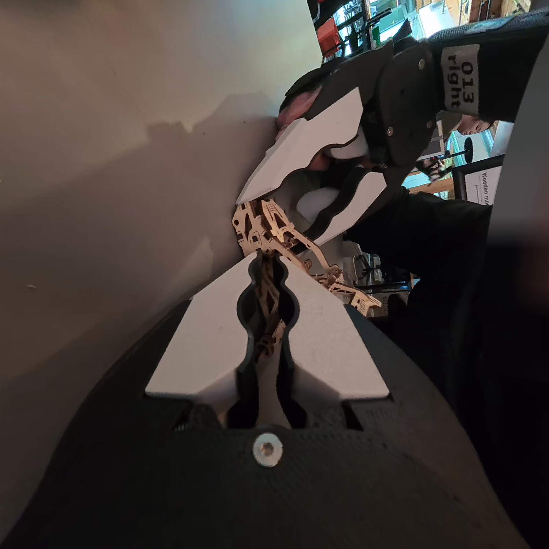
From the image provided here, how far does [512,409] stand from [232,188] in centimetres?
29.0

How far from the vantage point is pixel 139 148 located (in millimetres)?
105

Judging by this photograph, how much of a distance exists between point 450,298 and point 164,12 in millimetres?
363

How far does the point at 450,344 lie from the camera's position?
27.5cm

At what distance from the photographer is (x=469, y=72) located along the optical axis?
0.153m

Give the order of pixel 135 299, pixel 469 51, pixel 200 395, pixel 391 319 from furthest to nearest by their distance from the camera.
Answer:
pixel 391 319, pixel 469 51, pixel 135 299, pixel 200 395

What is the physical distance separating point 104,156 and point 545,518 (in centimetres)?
34.4

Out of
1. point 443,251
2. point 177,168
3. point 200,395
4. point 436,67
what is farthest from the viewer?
point 443,251

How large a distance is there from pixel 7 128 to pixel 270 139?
0.191 metres

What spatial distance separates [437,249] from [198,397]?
1.334 feet

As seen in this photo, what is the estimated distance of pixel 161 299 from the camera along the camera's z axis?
10.5cm

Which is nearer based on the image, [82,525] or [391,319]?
[82,525]

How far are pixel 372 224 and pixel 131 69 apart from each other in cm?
36.7

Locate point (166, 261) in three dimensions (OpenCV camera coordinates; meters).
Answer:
(-0.049, -0.006, 0.110)

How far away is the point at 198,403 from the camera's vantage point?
0.061 m

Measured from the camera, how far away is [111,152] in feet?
0.307

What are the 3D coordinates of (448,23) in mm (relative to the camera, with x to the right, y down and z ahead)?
(2975, -4292, 4402)

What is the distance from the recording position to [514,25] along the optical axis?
0.417ft

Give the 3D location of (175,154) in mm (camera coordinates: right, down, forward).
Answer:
(-50, -59, 122)

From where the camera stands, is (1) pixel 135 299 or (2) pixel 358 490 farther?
(1) pixel 135 299

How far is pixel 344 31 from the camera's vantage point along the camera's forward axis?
13.283ft

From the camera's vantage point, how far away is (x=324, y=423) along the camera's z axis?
0.184 feet

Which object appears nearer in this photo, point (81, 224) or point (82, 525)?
point (82, 525)
